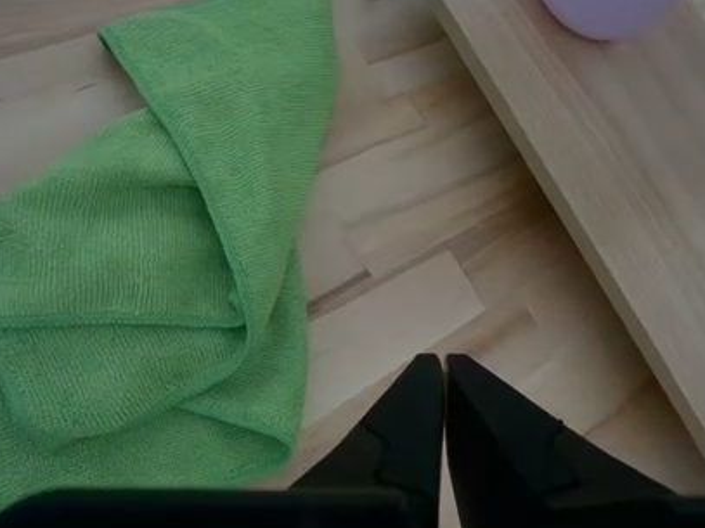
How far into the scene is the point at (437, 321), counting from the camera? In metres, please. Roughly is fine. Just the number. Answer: 0.32
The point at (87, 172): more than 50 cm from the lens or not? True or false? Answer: False.
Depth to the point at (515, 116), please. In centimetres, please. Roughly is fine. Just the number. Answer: 31
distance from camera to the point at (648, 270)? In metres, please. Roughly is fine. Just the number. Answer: 0.31
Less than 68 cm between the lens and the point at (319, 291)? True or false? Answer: True.
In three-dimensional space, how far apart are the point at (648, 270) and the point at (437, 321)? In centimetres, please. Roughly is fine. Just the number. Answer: 13
